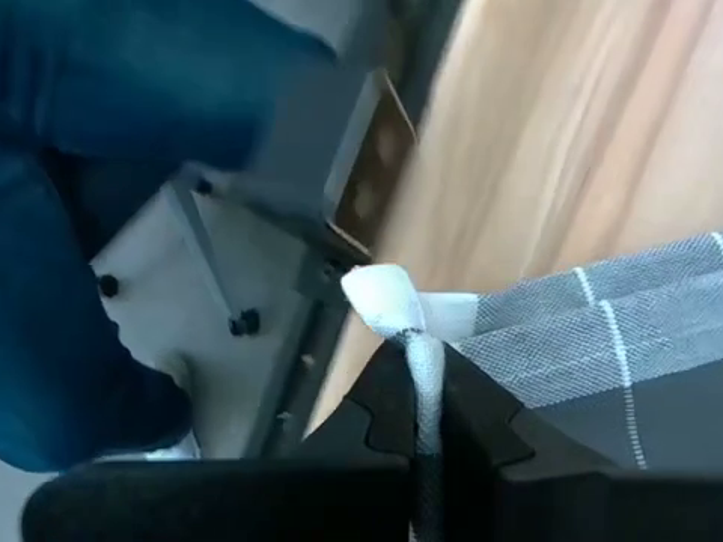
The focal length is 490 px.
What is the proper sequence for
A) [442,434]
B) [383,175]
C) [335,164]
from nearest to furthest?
[442,434] → [335,164] → [383,175]

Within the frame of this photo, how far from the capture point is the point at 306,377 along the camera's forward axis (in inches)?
6.63

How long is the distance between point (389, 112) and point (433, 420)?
87 millimetres

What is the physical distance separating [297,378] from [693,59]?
6.54 inches

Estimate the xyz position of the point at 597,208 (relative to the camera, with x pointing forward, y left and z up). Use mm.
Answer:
(152, -74, 20)

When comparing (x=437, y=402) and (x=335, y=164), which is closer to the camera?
(x=437, y=402)

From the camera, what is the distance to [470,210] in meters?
0.162

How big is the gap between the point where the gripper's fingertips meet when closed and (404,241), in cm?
6.4

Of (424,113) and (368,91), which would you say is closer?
(368,91)

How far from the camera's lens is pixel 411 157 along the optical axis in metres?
0.170

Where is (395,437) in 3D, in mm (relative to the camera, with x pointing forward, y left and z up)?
(63, -4, -22)

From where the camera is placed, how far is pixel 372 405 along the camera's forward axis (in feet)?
0.236

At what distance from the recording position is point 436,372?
0.087m

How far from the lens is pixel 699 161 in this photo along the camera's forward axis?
0.146m

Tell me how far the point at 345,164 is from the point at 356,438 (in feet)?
0.256

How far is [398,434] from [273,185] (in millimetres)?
79

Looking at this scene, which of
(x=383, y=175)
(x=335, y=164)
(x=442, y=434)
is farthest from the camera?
(x=383, y=175)

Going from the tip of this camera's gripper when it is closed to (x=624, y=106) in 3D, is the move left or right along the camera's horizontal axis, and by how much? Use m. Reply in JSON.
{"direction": "right", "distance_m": 0.072}

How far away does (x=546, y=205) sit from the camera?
156mm

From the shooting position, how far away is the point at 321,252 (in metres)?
0.169

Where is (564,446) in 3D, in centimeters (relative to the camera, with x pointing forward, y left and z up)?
(6.2, -2.6, -2.3)

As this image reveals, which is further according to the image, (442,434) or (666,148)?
(666,148)

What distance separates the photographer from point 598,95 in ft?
0.516

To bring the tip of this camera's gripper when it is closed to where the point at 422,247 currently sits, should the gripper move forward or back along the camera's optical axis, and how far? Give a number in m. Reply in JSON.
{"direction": "forward", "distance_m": 0.055}

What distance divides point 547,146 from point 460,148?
2.8cm

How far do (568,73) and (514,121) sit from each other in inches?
0.94

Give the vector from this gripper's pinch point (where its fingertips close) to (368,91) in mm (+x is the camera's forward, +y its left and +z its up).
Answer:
(15, 11, 64)
